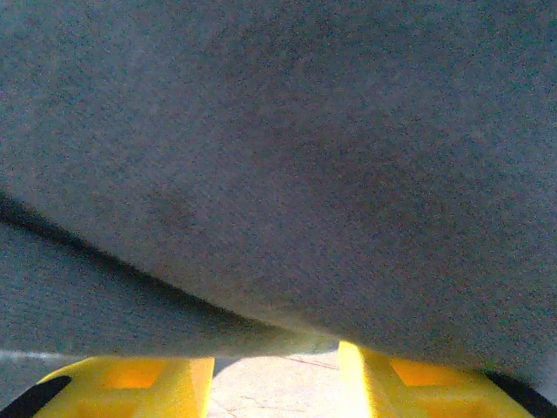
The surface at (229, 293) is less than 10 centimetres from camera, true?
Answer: yes
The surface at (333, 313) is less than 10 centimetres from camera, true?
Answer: yes
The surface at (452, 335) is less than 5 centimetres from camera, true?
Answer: no
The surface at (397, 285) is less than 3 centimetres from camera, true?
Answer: no
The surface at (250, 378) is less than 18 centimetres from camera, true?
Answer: yes
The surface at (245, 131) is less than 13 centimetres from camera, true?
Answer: yes
